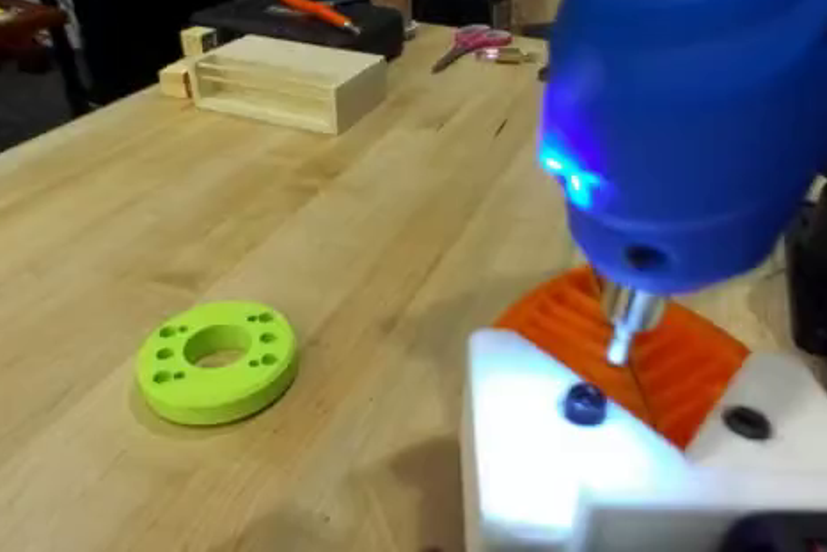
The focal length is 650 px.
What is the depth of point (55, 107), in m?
2.91
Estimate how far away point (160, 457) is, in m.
0.33
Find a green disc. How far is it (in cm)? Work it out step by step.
Pixel: (217, 359)
Edges: (137, 363), (295, 363)
Size in pixels = 295 - 137 = 158 px
Actual size ≈ 8.7 cm
Distance = focal length × actual size / size in pixels = 650 × 8.7 / 158 = 35.8 cm
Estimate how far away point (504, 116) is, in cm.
72.4
